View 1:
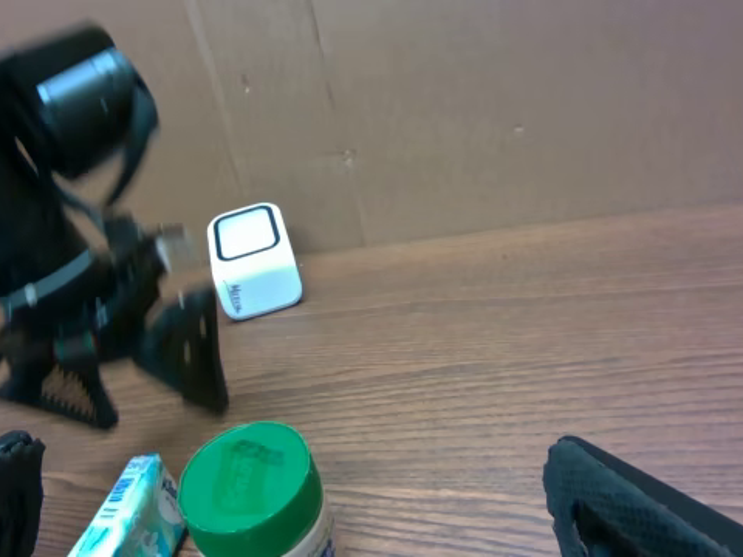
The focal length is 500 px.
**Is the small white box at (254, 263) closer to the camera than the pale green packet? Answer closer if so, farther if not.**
farther

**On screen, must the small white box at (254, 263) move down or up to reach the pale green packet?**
down

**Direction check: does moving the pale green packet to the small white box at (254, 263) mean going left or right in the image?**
right

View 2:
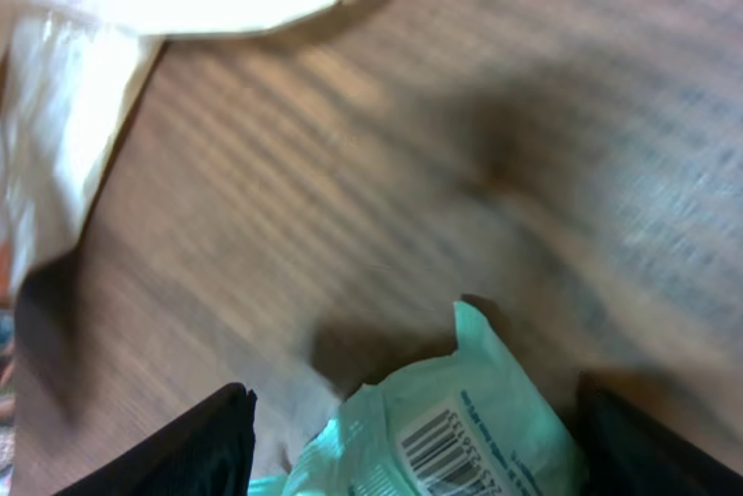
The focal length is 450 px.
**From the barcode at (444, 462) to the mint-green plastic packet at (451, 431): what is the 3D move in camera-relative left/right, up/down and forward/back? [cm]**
right: 0.1, then up: 0.5, then forward: 0.1

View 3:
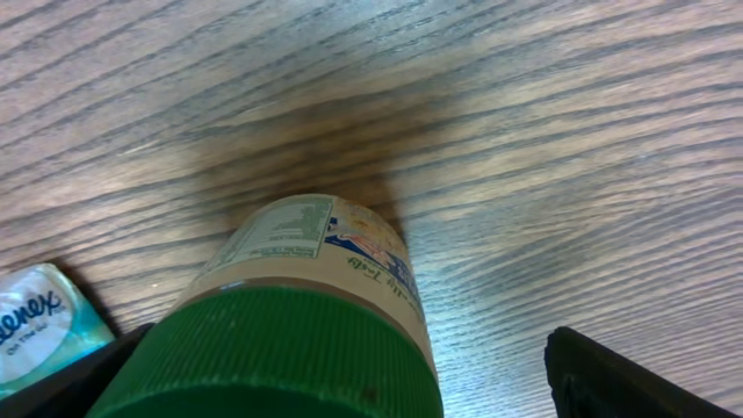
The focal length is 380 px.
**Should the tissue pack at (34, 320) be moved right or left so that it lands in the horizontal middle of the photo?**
right

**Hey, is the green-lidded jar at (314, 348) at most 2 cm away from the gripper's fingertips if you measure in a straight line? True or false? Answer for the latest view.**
false

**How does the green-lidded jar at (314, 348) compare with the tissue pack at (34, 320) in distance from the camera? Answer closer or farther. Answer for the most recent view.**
closer

